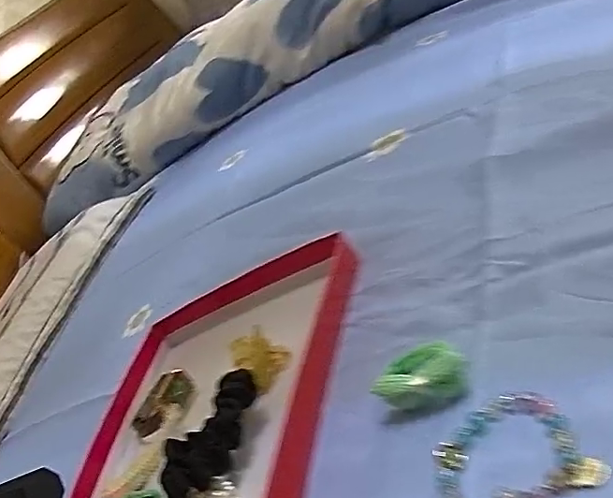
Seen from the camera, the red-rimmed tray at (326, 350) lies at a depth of 33.6 centimetres.
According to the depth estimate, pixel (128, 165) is 110.4 centimetres from the camera.
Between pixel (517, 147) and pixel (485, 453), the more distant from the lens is pixel (517, 147).
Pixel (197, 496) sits 30.3 centimetres from the camera.
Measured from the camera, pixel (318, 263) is 43.3 centimetres away.
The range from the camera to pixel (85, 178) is 113.2 centimetres.
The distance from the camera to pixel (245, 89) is 101.4 centimetres.
